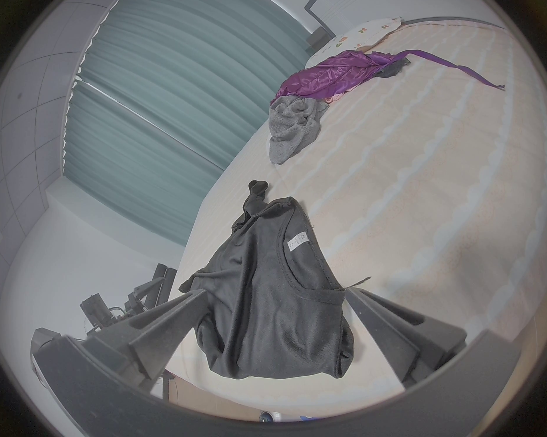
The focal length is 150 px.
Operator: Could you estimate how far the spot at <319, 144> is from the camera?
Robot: Around 31.0 cm.
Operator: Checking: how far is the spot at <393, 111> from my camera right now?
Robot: Around 18.1 cm.
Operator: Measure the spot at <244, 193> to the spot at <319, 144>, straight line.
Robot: Around 31.3 cm.
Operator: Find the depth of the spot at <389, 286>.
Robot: Around 11.1 cm.
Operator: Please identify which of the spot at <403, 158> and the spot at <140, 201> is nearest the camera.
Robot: The spot at <403, 158>.
